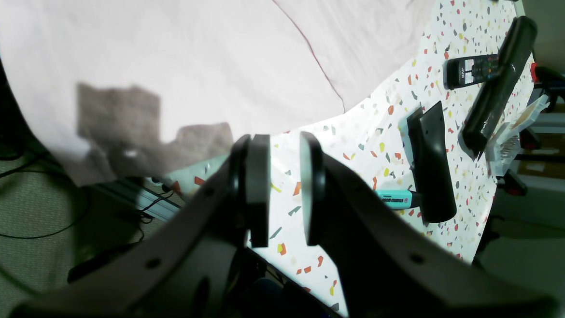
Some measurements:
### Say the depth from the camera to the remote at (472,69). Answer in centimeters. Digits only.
41.7

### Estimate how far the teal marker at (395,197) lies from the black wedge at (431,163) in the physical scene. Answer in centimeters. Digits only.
8.2

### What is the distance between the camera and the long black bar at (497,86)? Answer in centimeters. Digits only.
46.8

